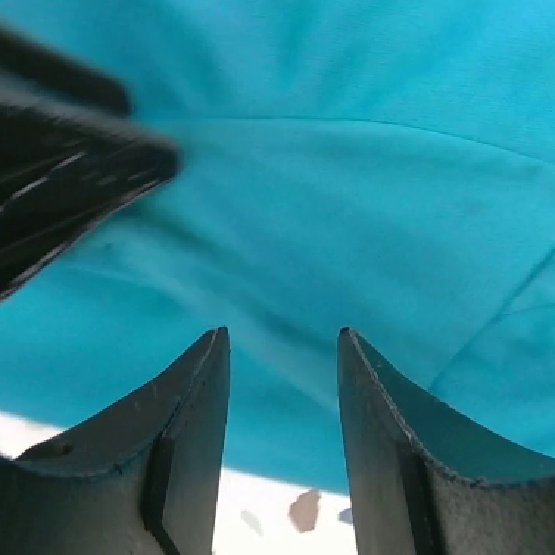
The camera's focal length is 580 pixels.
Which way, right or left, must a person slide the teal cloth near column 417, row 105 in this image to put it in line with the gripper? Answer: Left
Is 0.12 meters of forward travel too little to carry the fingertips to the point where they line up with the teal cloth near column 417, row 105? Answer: No
